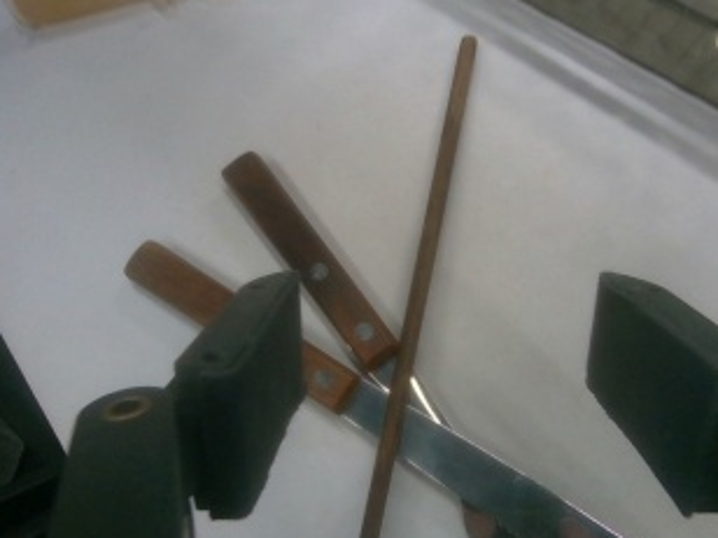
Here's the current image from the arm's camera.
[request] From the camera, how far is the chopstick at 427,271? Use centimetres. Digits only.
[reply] 17.4
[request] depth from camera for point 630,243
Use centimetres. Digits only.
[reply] 16.4
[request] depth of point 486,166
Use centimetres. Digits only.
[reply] 18.7
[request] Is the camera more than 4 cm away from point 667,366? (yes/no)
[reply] yes
